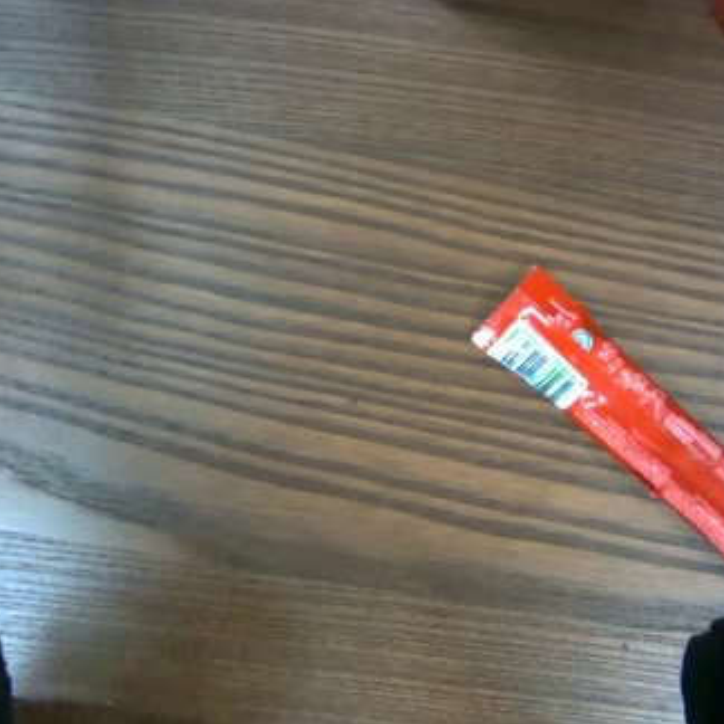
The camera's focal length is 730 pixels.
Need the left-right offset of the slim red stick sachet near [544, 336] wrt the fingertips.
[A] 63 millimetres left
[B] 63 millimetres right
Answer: [B]
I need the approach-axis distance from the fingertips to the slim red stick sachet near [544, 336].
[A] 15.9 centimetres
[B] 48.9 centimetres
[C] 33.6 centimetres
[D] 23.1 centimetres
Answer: [A]
